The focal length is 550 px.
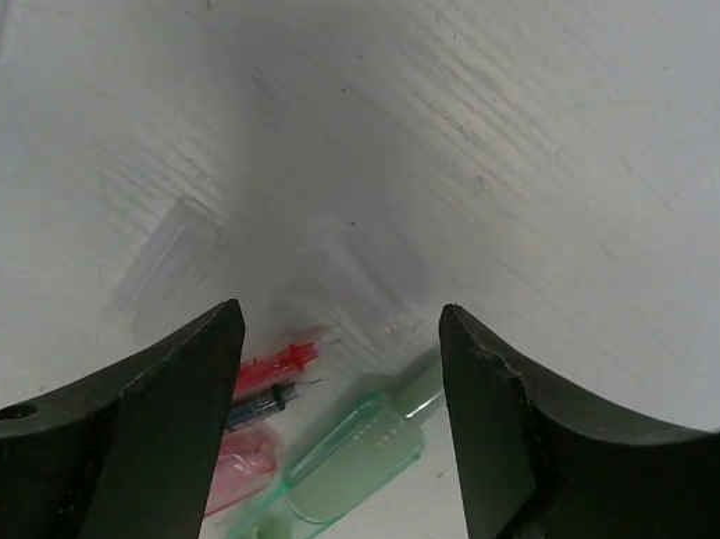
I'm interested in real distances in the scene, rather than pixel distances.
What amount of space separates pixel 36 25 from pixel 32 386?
0.354 ft

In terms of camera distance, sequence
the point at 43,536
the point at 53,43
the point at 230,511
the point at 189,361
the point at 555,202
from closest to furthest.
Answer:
the point at 43,536
the point at 189,361
the point at 53,43
the point at 555,202
the point at 230,511

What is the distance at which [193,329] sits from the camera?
11.8 centimetres

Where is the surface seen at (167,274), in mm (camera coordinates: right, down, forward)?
(-56, 1, 158)

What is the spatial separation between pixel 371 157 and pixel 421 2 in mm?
41

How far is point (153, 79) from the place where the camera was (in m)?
0.137

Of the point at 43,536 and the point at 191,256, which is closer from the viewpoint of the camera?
the point at 43,536

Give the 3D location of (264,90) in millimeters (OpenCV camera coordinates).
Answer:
(-25, -46, 140)

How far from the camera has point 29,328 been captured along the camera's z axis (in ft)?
0.538

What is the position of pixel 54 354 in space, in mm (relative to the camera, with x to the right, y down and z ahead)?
(-94, 26, 168)

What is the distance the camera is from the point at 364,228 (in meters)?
0.155

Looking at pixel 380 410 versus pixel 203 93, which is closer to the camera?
pixel 203 93

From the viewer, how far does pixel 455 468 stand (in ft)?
0.630

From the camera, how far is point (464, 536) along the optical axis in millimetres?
205

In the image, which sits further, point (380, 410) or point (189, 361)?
point (380, 410)

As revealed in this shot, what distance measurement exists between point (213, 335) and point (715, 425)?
0.176 m

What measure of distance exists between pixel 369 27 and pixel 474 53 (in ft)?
0.092

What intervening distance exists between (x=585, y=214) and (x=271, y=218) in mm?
90

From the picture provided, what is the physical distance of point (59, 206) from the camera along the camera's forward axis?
0.490 feet

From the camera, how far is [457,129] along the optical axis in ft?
0.477

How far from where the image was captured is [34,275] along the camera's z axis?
6.19 inches

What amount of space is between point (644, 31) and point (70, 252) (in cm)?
16.7

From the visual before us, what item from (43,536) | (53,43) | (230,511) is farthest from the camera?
(230,511)
